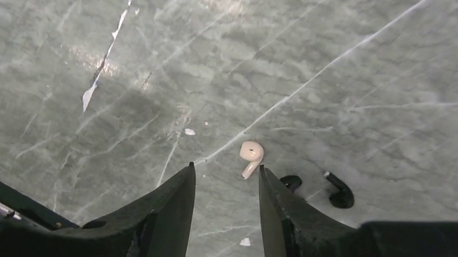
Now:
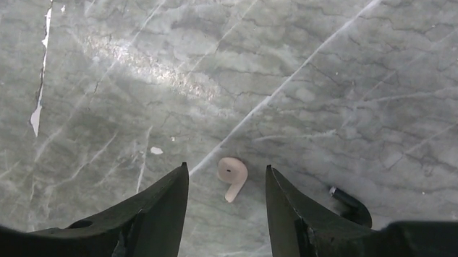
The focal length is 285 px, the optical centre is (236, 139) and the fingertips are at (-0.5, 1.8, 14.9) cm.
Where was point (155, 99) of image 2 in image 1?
[198, 90]
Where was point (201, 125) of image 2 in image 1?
[231, 114]
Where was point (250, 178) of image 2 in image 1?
[264, 160]
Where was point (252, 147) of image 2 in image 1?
[269, 135]
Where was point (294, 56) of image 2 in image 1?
[309, 69]
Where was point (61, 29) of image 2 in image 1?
[131, 26]
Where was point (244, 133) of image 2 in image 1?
[264, 123]
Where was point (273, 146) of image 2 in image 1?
[285, 136]
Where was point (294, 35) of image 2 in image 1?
[311, 54]
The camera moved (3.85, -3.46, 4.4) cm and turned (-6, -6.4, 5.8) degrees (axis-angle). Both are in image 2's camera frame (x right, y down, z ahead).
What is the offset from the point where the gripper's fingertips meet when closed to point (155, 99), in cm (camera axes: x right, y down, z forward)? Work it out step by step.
Match in image 1: (198, 90)
Lens distortion: small
Corrected for the turn = (198, 90) rotated by (6, 6.4, -5.8) degrees = (223, 62)
Shift in x = 223 - 155 = 68 px
Pixels from centre = 223 - 236 = -13 px
Depth = (focal length · move right - pixels from centre · move ahead) / shift = (285 · 3.85 - (-13) · 4.4) / 68 = (1097.25 - (-57.2)) / 68 = 1154.45 / 68 = 17.0 cm
Right of the camera = (x - centre x) · depth / focal length = (155 - 236) · 17.0 / 285 = -4.8 cm
Down from the camera = (y - centre y) · depth / focal length = (99 - 139) · 17.0 / 285 = -2.4 cm
Offset = (right, down, depth) - fingertips = (-4.8, -2.4, 17.0) - (-0.5, 1.8, 14.9) = (-4.3, -4.2, 2.1) cm
If I closed now, would that point be between the fingertips? no
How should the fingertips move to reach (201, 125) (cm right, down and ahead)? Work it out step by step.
Match in image 1: (231, 114)
Lens distortion: small
Corrected for the turn = (231, 114) rotated by (6, 6.4, -5.8) degrees = (259, 82)
Shift in x = 259 - 201 = 58 px
Pixels from centre = 259 - 236 = 23 px
Depth = (focal length · move right - pixels from centre · move ahead) / shift = (285 · 3.85 - 23 · 4.4) / 58 = (1097.25 - 101.2) / 58 = 996.05 / 58 = 17.2 cm
Right of the camera = (x - centre x) · depth / focal length = (201 - 236) · 17.2 / 285 = -2.1 cm
Down from the camera = (y - centre y) · depth / focal length = (125 - 139) · 17.2 / 285 = -0.8 cm
Offset = (right, down, depth) - fingertips = (-2.1, -0.8, 17.2) - (-0.5, 1.8, 14.9) = (-1.6, -2.6, 2.3) cm
If I closed now, would that point be between the fingertips? no
